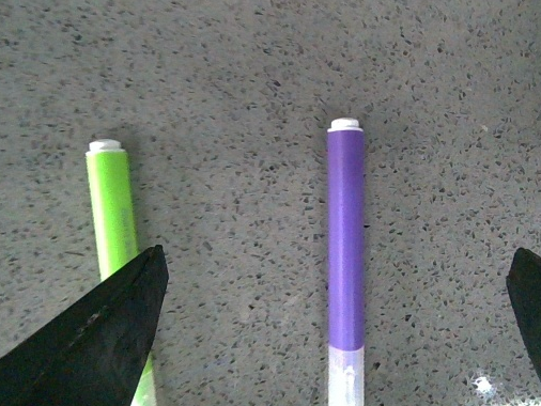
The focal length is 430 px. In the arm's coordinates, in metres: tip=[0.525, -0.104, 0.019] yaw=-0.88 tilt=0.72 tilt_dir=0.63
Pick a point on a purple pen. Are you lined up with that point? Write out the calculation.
Purple pen: at (348, 253)
Spot straight below the gripper: (302, 261)
Offset right in the image ≈ 0.018 m
Offset up in the image ≈ 0.003 m
Image right, in the arm's axes = (cos(yaw), sin(yaw)) = (cos(-0.88), sin(-0.88)) = (0.637, -0.771)
Image up, in the arm's axes = (-sin(yaw), cos(yaw)) = (0.771, 0.637)
Move = offset right · image right + offset up · image up = 0.018 · (0.637, -0.771) + 0.003 · (0.771, 0.637) = (0.014, -0.012) m
Goal = tip + move = (0.525, -0.104) + (0.014, -0.012) = (0.539, -0.116) m
Distance to move = √(0.014² + (-0.012)²) = 0.018 m
Lined up (within 0.02 m)? 0.018 < 0.02, so yes
